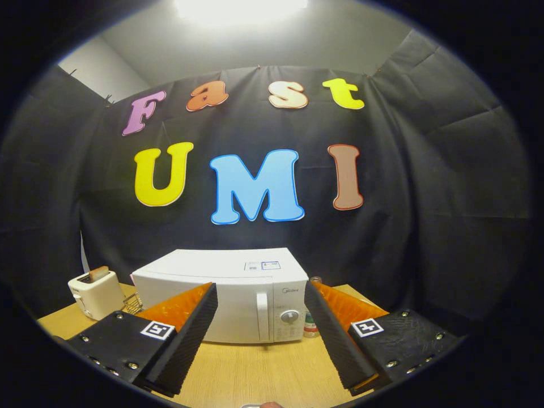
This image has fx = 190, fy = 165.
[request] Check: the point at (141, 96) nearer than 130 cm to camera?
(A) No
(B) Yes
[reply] B
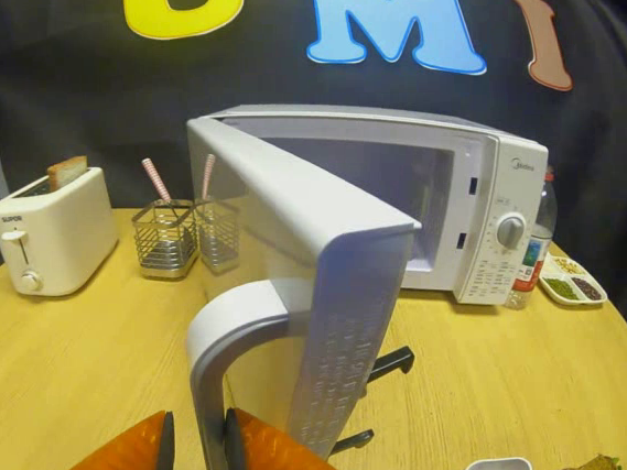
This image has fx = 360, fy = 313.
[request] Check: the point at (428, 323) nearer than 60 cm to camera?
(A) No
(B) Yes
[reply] B
